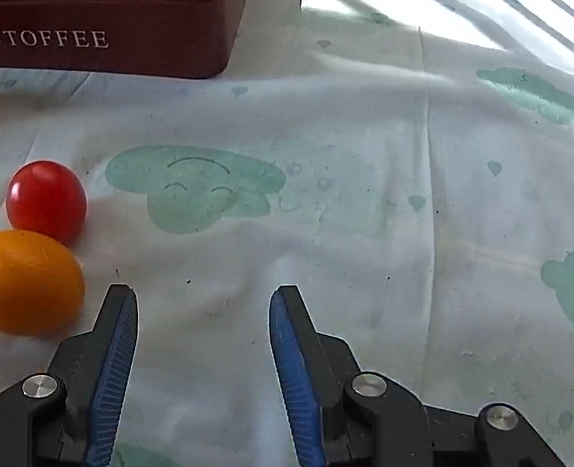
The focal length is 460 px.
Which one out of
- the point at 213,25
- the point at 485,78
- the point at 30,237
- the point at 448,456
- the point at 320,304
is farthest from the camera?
the point at 485,78

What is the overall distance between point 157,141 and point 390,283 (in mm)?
111

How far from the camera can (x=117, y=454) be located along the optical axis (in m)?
0.122

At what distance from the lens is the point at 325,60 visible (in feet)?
0.749

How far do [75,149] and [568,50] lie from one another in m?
0.327

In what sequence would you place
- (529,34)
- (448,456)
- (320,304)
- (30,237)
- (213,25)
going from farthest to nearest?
(529,34) > (213,25) > (320,304) > (30,237) > (448,456)

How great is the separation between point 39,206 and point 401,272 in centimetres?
12.9

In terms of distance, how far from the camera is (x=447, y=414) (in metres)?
0.082

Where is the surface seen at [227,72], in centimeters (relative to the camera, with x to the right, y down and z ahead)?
(-2.8, -7.9, 21.6)

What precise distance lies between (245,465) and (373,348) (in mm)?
55

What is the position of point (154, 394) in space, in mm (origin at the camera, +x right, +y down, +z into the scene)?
(-39, 51, 133)

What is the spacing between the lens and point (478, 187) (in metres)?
0.191

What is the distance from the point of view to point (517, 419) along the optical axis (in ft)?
0.244

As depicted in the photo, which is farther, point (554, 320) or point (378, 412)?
point (554, 320)

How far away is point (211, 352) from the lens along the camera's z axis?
143 mm

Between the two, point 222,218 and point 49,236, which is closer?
point 49,236

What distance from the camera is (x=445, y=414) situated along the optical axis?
0.082 m

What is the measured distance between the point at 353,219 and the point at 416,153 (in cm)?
4.9

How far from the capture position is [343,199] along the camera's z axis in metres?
0.180

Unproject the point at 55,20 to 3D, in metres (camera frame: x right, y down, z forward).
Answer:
(-0.108, -0.101, 0.182)

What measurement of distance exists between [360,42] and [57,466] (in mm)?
243

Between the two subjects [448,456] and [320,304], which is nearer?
[448,456]

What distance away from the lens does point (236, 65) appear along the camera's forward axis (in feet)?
0.721
